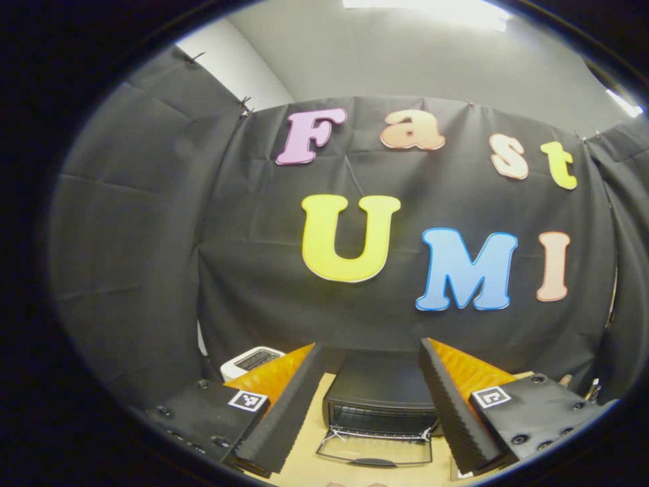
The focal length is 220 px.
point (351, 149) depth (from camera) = 30.8 inches
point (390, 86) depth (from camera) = 64.2 inches
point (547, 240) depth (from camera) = 19.1 inches
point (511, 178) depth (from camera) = 21.9 inches
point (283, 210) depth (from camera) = 32.6 inches
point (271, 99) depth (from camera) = 68.7 inches
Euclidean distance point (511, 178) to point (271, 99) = 89.4 inches
